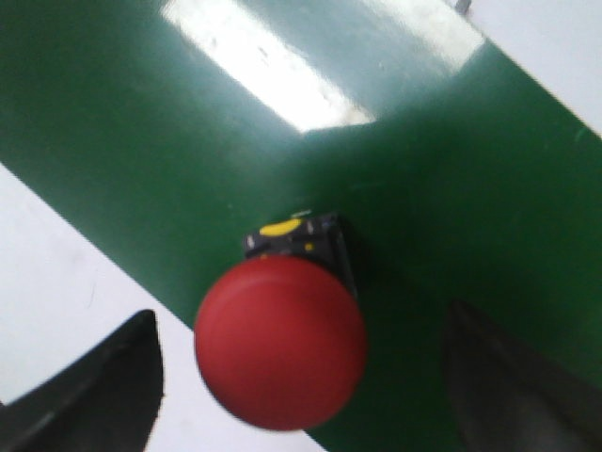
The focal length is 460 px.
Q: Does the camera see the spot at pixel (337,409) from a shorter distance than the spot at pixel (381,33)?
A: yes
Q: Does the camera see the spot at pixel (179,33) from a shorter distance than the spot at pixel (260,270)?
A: no
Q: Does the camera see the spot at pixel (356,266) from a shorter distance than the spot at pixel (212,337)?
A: no
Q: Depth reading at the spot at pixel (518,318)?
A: 16.7 centimeters
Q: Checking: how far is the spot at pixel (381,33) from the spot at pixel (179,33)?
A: 7.2 centimeters
